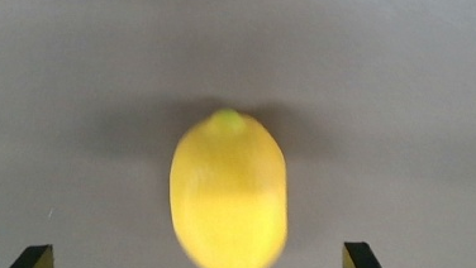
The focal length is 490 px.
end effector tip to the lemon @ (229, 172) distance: 65 millimetres
